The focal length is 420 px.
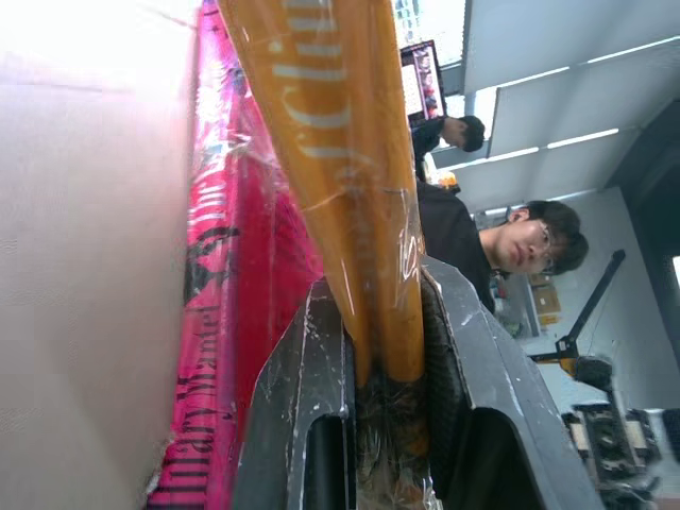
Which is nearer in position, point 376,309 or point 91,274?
point 376,309

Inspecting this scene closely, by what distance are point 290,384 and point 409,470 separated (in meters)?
0.03

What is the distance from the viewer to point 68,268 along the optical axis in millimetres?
98

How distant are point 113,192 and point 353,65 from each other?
84 mm

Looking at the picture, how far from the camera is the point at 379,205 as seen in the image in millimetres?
60

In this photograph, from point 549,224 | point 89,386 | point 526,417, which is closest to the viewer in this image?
point 526,417

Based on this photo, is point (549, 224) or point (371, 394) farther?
point (549, 224)

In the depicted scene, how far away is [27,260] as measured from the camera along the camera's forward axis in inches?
3.54

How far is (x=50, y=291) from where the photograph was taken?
0.306 feet

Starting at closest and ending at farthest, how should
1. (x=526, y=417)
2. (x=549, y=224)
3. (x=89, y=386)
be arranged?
(x=526, y=417) → (x=89, y=386) → (x=549, y=224)

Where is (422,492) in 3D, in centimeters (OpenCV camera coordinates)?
(1.5, 4.2, 7.4)

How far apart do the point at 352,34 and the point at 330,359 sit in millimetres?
46

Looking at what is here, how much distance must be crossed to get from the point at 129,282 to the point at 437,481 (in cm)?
8.5

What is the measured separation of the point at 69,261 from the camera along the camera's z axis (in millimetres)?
98

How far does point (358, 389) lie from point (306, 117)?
0.144 ft

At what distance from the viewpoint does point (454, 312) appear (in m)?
0.07

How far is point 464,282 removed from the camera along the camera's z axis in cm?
7.5

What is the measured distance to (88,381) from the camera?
93 mm

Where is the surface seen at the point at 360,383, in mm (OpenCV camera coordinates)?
(3, 21, 69)

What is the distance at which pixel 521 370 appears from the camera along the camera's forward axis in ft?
0.20

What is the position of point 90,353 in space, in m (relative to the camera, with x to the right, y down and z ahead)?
(-0.058, 0.022, 0.096)

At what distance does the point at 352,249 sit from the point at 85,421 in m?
0.07

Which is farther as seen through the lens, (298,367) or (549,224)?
(549,224)
